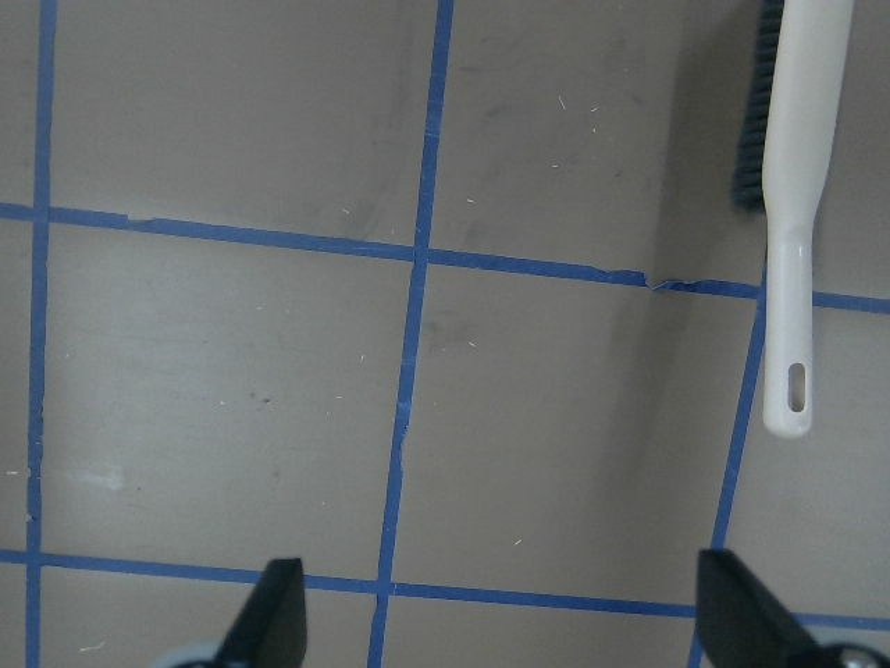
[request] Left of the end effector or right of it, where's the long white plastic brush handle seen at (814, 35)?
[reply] To reach the long white plastic brush handle seen at (814, 35), the hand has to go right.
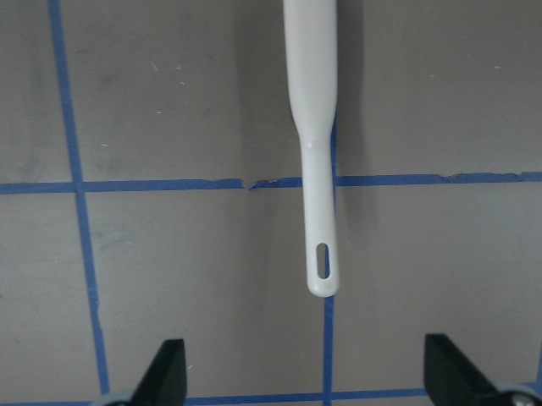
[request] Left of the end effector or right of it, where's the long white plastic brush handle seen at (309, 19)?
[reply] To reach the long white plastic brush handle seen at (309, 19), the hand has to go right.
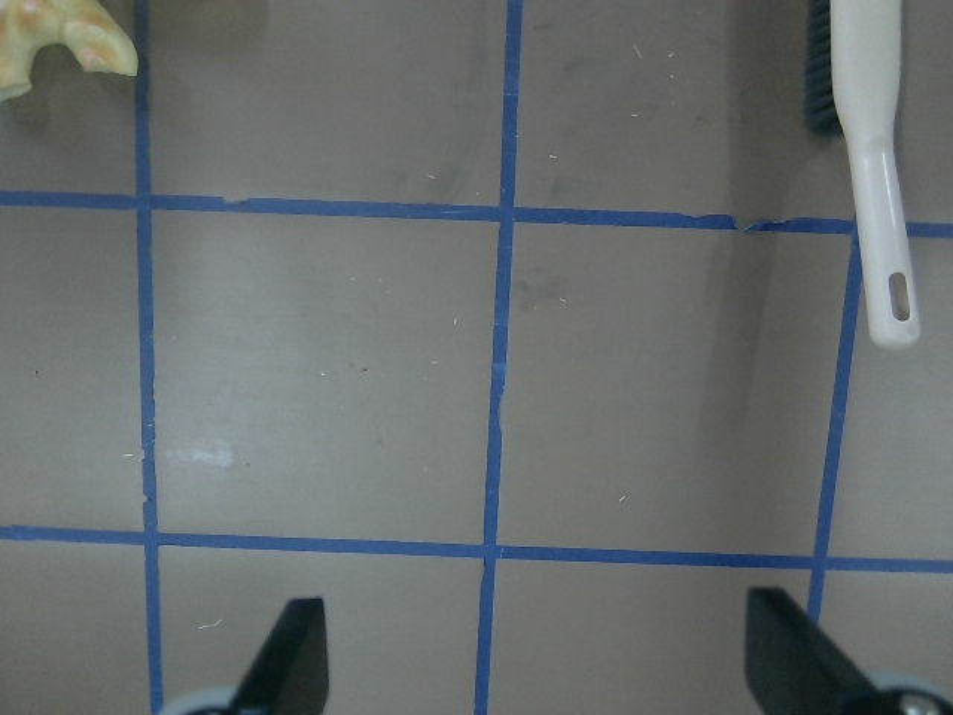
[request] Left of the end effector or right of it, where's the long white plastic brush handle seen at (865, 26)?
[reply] To reach the long white plastic brush handle seen at (865, 26), the hand has to go right.
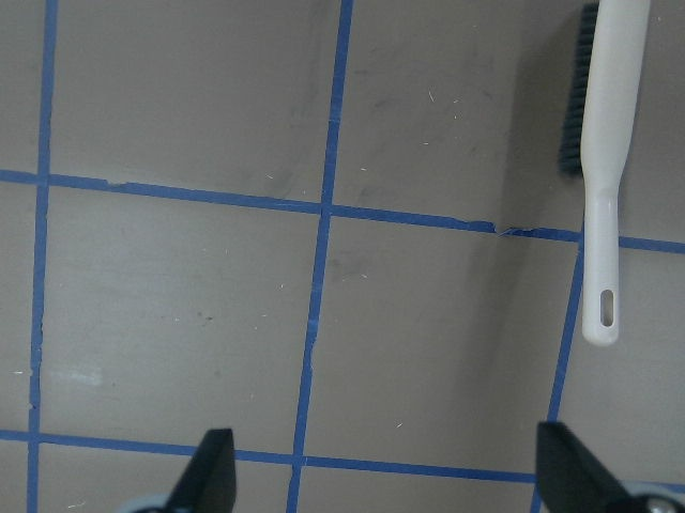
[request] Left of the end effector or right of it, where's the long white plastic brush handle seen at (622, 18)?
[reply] To reach the long white plastic brush handle seen at (622, 18), the hand has to go right.
